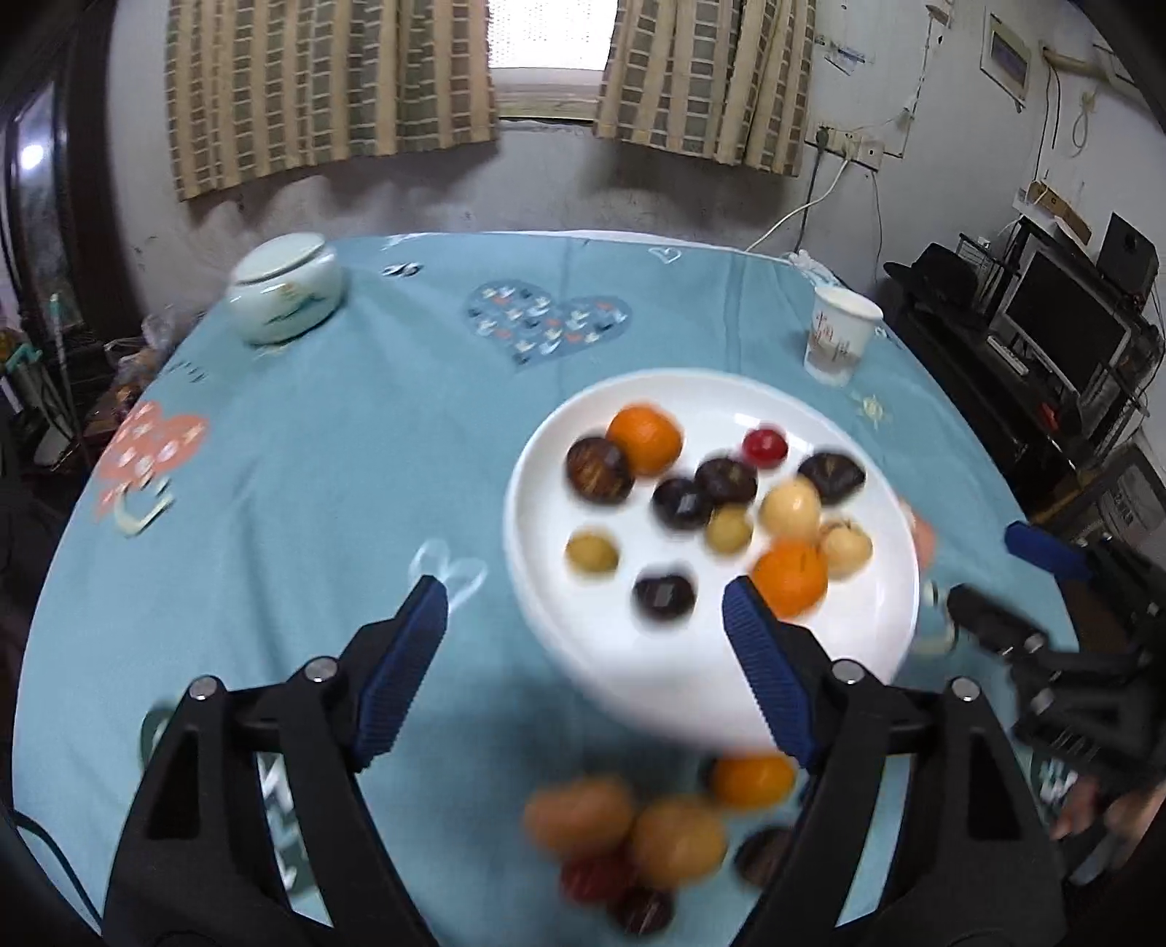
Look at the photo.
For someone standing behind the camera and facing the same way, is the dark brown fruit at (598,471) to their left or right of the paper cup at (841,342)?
Left
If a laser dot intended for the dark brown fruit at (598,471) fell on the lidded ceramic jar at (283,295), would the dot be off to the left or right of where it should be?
Left
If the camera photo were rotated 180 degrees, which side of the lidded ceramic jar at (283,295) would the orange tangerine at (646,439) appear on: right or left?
Left
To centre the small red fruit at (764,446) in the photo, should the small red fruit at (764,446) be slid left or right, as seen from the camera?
Left
